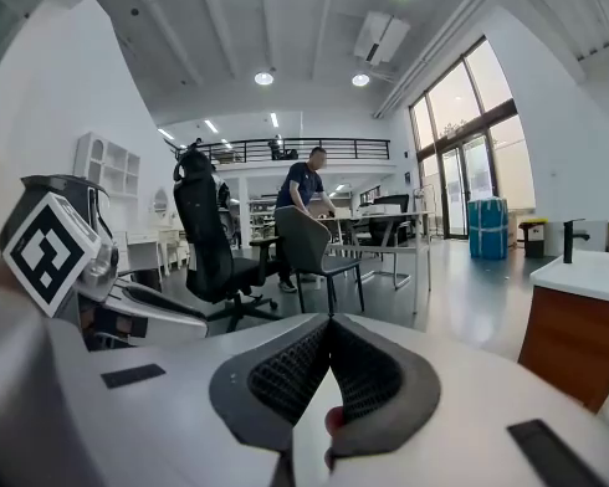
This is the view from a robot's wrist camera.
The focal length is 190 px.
In this image, the depth of point column 425, row 59 is roughly 2.73m.
Point column 265, row 96 sits 5.68m from the camera.
For point column 472, row 220 versus point column 387, row 101, the deeper object is point column 387, row 101.
The estimated depth of point column 155, row 196 from the camera is 3.06m.
Measured point to point, point column 155, row 196 and point column 472, row 220 are 5.42m apart.
In this image, the depth of point column 479, row 148 is roughly 2.63m.
Point column 479, row 148 and point column 265, row 96 sit about 6.91m from each other.
